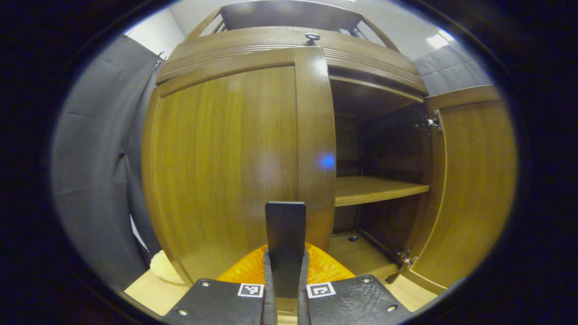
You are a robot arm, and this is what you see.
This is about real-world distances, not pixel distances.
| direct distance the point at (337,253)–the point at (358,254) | 7.5 cm. |
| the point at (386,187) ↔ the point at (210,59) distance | 44.0 cm. |
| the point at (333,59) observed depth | 21.9 cm. |
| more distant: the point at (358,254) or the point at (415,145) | The point at (358,254). |
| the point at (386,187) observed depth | 27.6 cm. |
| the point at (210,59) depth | 19.6 cm. |
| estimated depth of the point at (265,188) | 16.9 cm. |
